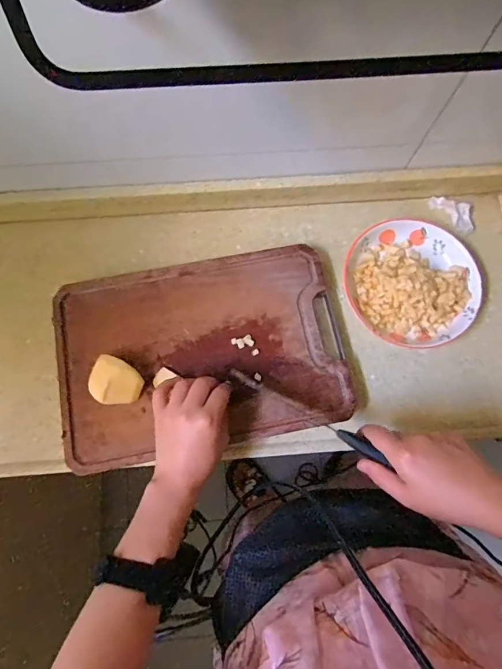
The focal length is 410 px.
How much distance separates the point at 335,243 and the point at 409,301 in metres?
0.131

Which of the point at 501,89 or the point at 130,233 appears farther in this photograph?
the point at 501,89

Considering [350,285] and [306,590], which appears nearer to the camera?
[306,590]

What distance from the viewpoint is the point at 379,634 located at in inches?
10.00

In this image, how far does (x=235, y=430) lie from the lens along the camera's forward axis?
496 millimetres

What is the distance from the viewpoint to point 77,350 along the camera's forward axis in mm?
505

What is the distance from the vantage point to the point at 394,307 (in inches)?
20.97

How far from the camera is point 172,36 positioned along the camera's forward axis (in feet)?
1.117

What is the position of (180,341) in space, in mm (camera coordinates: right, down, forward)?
(-89, 8, 511)

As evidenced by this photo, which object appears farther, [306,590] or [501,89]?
[501,89]

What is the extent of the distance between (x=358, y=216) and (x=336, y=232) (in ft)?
0.136

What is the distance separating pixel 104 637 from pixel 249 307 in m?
0.361

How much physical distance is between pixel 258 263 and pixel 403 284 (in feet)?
0.612

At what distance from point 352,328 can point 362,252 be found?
0.109 metres

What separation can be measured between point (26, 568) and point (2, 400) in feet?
0.809

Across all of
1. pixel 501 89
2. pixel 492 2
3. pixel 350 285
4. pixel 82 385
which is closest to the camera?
pixel 492 2

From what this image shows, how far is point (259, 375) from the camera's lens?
1.654 feet

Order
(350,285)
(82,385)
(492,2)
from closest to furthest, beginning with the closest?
(492,2)
(82,385)
(350,285)

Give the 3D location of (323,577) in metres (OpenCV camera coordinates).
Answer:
(0.066, 0.224, 0.378)

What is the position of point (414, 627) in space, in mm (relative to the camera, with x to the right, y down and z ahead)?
(104, 187, 263)

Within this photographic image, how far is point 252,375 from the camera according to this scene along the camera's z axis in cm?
50.4

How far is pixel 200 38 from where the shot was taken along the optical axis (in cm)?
35.4

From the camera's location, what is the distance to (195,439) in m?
0.415
